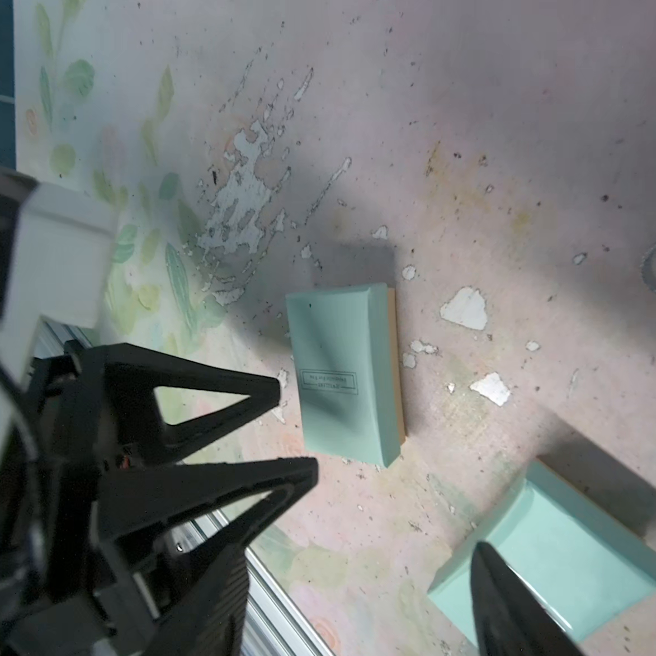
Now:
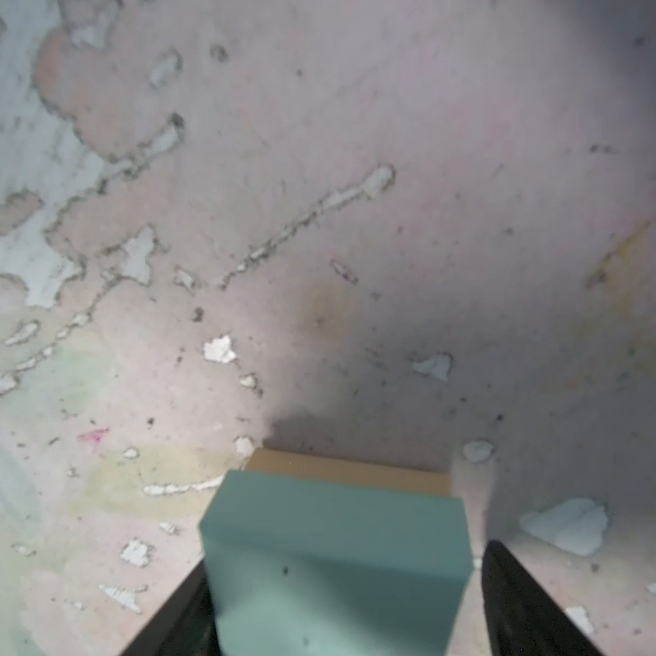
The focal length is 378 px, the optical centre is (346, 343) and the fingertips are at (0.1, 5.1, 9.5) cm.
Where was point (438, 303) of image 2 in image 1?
[375, 203]
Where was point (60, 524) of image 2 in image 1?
[255, 365]
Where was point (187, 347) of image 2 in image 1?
[296, 255]
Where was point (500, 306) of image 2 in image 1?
[397, 196]
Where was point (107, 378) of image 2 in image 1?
[271, 279]
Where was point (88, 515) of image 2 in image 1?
[265, 358]
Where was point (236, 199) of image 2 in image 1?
[306, 188]
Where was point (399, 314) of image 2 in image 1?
[362, 213]
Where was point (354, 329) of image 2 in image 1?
[349, 226]
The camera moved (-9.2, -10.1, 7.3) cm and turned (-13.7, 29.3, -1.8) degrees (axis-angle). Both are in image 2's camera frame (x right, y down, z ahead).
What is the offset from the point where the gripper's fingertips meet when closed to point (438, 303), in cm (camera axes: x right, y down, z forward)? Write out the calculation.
Match in image 1: (375, 203)
Lens distortion: small
Without the rotation = (375, 203) rotated by (13.7, -29.3, 1.8) degrees = (166, 62)
Shift in x = 166 - 438 = -272 px
Pixels from centre = 166 - 346 = -180 px
Depth = (focal length * move right - pixels from centre * move ahead) / shift = (378 * (-9.2) - (-180) * 7.3) / (-272) = (-3477.6 - (-1314)) / (-272) = -2163.6 / (-272) = 8.0 cm
Right of the camera = (x - centre x) * depth / focal length = (438 - 346) * 8.0 / 378 = 1.9 cm
Down from the camera = (y - centre y) * depth / focal length = (303 - 343) * 8.0 / 378 = -0.8 cm
Offset = (right, down, depth) - fingertips = (1.9, -0.8, 8.0) - (0.1, 5.1, 9.5) = (1.8, -5.9, -1.5) cm
Would closing now pinch that exact spot? no
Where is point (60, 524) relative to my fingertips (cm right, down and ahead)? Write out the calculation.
Match in image 1: (255, 365)
Lens distortion: small
Without the rotation = (255, 365) rotated by (13.7, -29.3, 1.8) degrees = (-10, 256)
Shift in y = 256 - 524 = -268 px
Pixels from centre = 256 - 343 = -87 px
Depth = (focal length * move down - pixels from centre * move ahead) / shift = (378 * (-10.1) - (-87) * 7.3) / (-268) = (-3817.8 - (-635.1)) / (-268) = -3182.7 / (-268) = 11.9 cm
Right of the camera: about -9.0 cm
Down from the camera: about 5.3 cm
Offset = (right, down, depth) - fingertips = (-9.0, 5.3, 11.9) - (0.1, 5.1, 9.5) = (-9.1, 0.2, 2.4) cm
Would closing now pinch that exact spot? no
